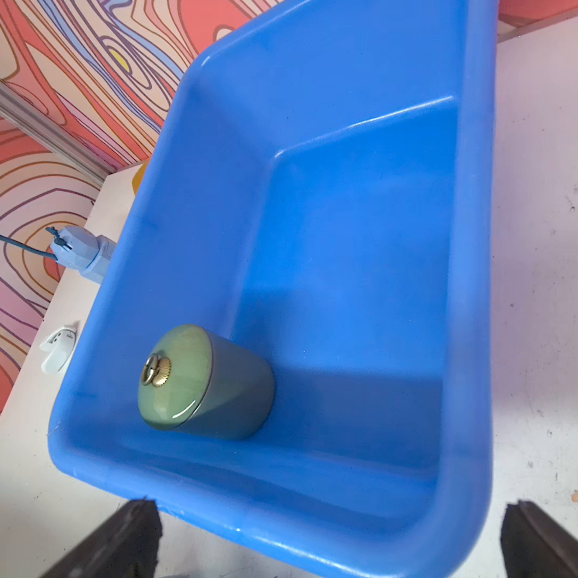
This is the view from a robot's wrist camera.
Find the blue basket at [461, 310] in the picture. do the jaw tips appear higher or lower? lower
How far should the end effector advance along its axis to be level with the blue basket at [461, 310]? 3.0 inches
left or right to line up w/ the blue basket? right
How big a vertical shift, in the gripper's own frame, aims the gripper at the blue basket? up by 0.9 inches
